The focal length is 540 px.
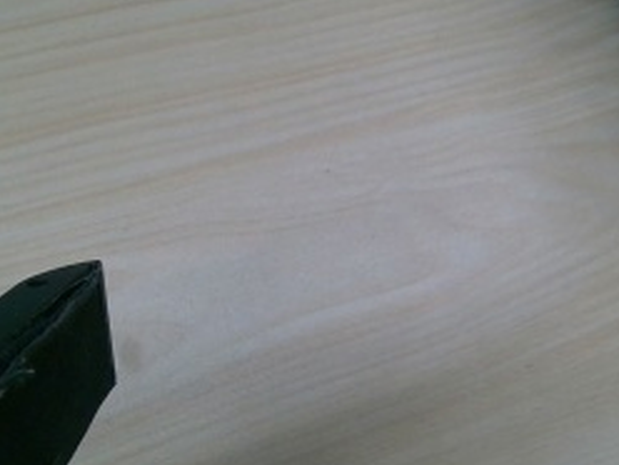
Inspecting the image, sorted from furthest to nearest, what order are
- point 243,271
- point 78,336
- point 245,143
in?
point 245,143
point 243,271
point 78,336

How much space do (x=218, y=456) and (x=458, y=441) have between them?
0.063 m

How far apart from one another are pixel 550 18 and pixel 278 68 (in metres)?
0.107

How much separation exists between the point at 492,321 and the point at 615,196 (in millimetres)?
62

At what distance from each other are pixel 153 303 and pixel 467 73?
0.134 metres

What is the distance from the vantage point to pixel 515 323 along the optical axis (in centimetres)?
15.4

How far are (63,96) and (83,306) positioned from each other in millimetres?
137

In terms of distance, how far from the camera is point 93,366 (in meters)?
0.083

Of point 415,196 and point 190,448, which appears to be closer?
point 190,448

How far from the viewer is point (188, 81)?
19.6 centimetres

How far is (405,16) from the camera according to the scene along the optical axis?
209 mm

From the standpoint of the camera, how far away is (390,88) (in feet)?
0.635

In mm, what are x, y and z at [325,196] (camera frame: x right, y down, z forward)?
(5, -11, 174)

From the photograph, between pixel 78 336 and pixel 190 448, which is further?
pixel 190 448

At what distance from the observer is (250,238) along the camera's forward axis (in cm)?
16.8

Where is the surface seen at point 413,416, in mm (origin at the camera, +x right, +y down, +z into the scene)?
(28, 50, 143)

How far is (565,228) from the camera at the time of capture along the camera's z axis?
0.168 metres

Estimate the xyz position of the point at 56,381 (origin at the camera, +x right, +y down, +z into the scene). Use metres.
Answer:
(-0.034, 0.020, 0.074)

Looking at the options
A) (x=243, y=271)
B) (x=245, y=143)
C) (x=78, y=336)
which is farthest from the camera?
(x=245, y=143)

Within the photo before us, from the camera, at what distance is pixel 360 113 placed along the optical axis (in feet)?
0.619

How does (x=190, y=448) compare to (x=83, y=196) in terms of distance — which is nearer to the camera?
(x=190, y=448)

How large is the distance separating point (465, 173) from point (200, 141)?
89 millimetres

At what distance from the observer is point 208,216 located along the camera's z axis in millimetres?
171
